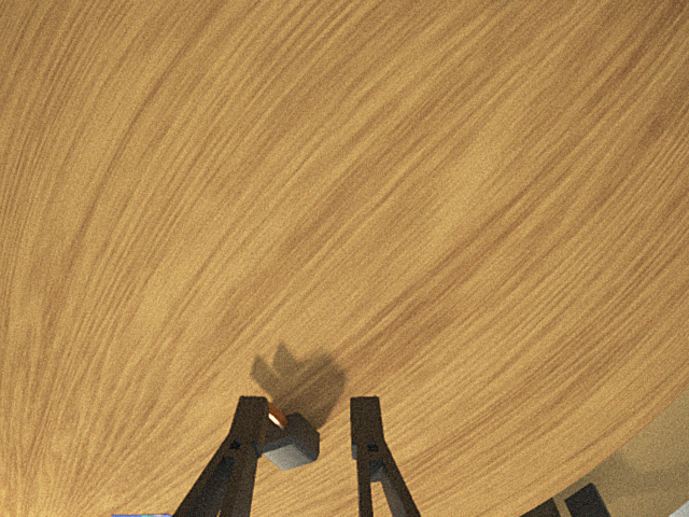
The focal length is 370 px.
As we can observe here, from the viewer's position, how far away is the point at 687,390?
3.716 ft

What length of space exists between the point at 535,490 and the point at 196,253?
0.912 feet

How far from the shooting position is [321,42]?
0.105 metres

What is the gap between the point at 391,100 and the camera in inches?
4.45

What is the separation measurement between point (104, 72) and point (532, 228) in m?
0.174

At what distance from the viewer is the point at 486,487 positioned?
204 millimetres

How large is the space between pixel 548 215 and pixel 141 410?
22.1 centimetres

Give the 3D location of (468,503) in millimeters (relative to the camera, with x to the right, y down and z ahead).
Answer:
(88, 175, 213)

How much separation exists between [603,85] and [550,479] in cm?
25.7

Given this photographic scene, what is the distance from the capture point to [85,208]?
0.126 metres

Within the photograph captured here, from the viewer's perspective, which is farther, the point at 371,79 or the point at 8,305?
the point at 8,305

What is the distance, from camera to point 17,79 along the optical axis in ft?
0.331

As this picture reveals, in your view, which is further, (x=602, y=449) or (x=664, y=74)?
(x=602, y=449)

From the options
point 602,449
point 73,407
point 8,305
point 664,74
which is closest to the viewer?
point 664,74

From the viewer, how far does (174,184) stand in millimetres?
123

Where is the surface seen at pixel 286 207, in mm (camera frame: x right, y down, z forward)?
(-20, -18, 128)

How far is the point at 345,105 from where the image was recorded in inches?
4.48
